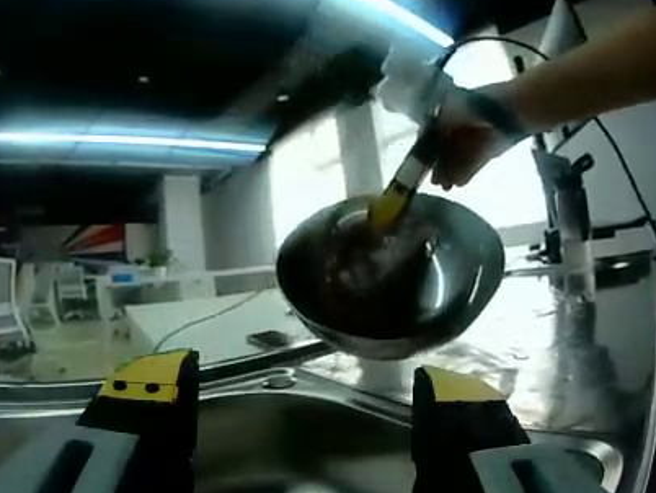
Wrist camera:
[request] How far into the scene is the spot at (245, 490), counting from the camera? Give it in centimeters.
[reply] About 33.4 centimeters from the camera.
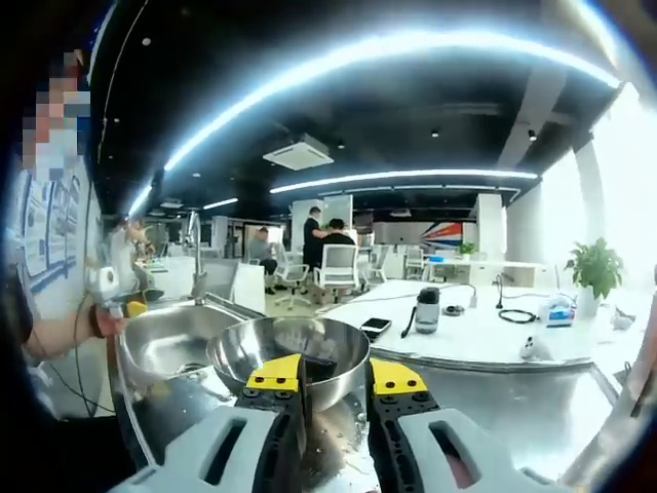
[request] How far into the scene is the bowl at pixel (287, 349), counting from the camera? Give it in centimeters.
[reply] About 29.1 centimeters from the camera.
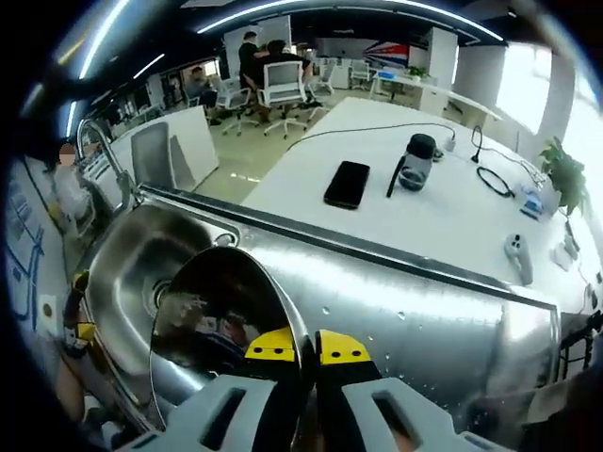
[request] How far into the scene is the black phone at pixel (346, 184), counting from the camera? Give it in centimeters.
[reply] About 43.4 centimeters from the camera.
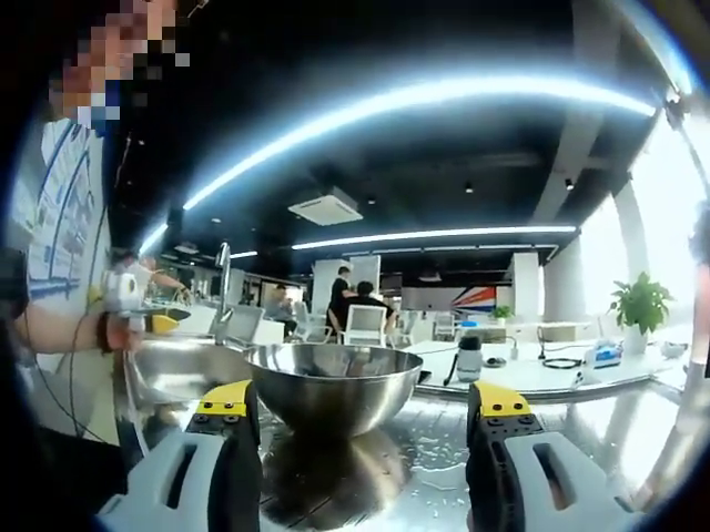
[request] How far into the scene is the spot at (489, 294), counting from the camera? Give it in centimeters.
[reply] About 490.3 centimeters from the camera.
